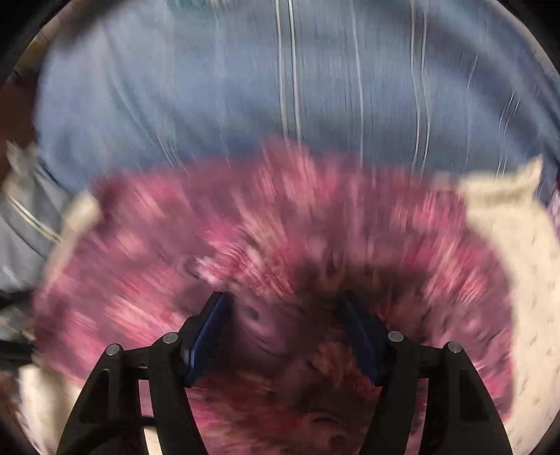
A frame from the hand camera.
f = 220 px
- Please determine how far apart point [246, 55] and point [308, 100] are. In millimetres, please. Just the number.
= 79
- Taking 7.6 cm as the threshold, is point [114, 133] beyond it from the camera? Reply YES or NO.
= YES
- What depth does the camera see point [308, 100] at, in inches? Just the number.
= 6.9
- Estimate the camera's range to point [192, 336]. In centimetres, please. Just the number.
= 7.6
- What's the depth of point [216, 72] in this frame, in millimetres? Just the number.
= 161
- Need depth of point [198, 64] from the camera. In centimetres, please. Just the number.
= 15.5
